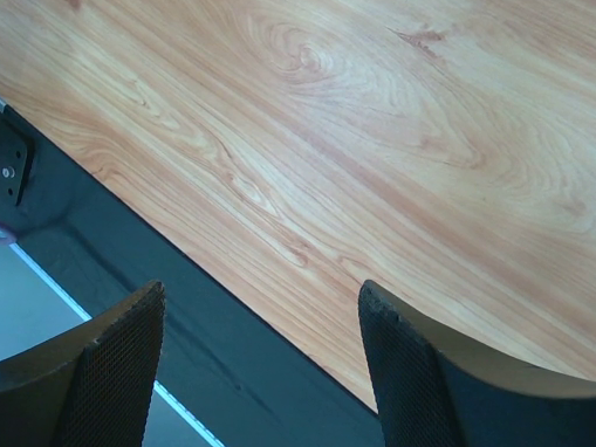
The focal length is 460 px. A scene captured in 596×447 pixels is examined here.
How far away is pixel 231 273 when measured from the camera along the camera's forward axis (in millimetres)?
322

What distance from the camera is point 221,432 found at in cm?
35.5

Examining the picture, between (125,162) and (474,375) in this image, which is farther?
(125,162)

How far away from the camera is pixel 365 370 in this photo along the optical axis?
29.2cm

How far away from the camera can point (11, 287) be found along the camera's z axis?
441 mm

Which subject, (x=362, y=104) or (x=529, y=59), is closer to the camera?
(x=529, y=59)

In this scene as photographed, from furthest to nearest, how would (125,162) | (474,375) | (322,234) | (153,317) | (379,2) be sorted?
(125,162)
(322,234)
(379,2)
(153,317)
(474,375)

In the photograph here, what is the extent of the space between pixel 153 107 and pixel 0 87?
0.600ft

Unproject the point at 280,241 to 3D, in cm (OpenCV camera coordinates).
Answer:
(-1.2, 1.2, 29.9)

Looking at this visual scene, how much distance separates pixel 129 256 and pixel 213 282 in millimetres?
82

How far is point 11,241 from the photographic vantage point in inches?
16.60

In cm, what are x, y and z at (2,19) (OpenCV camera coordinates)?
(-25.1, -17.5, 36.7)

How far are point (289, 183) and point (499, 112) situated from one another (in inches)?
4.81

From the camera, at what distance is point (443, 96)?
0.779 feet

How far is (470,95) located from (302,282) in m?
0.147

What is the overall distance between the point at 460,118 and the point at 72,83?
0.956 feet

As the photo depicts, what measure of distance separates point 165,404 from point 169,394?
11mm

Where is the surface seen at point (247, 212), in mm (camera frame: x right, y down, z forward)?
(-34, -7, 304)

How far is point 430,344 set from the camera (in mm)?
92

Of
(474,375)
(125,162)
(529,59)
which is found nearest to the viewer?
(474,375)

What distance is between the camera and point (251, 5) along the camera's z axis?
270mm

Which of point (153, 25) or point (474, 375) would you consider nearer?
point (474, 375)

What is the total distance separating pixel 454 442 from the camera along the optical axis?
7.6cm
